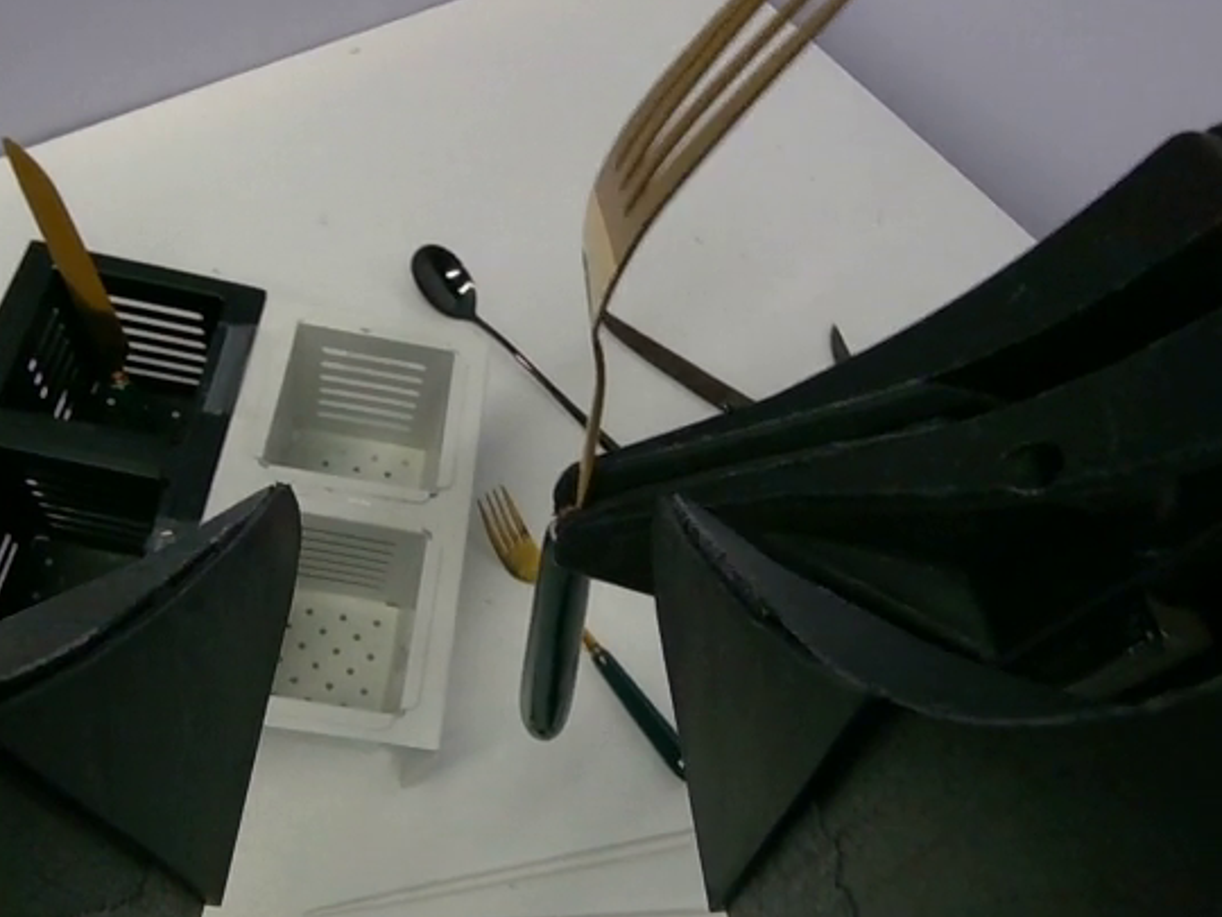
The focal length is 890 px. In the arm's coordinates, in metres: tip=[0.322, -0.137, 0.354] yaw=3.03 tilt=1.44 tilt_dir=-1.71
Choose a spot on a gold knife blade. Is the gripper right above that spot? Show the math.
Gold knife blade: pixel (44, 200)
Where the gripper would land: (349, 801)
Error right in the image ≈ -0.162 m
Error up in the image ≈ 0.208 m
Image right, in the arm's axes = (cos(yaw), sin(yaw)) = (cos(3.03), sin(3.03)) = (-0.994, 0.111)
Image up, in the arm's axes = (-sin(yaw), cos(yaw)) = (-0.111, -0.994)
Move = error right × image right + error up × image up = -0.162 × (-0.994, 0.111) + 0.208 × (-0.111, -0.994) = (0.138, -0.225) m
Target = tip + move = (0.322, -0.137) + (0.138, -0.225) = (0.460, -0.362) m
Distance to move = √(0.138² + (-0.225)²) = 0.264 m
Lined up (within 0.02 m)? 0.264 ≥ 0.02, so no
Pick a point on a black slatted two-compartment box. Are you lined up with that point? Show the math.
Black slatted two-compartment box: pixel (59, 472)
Where the gripper would land: (349, 801)
Error right in the image ≈ -0.136 m
Error up in the image ≈ 0.102 m
Image right, in the arm's axes = (cos(yaw), sin(yaw)) = (cos(3.03), sin(3.03)) = (-0.994, 0.111)
Image up, in the arm's axes = (-sin(yaw), cos(yaw)) = (-0.111, -0.994)
Move = error right × image right + error up × image up = -0.136 × (-0.994, 0.111) + 0.102 × (-0.111, -0.994) = (0.124, -0.116) m
Target = tip + move = (0.322, -0.137) + (0.124, -0.116) = (0.446, -0.253) m
Distance to move = √(0.124² + (-0.116)²) = 0.170 m
Lined up (within 0.02 m)? 0.170 ≥ 0.02, so no
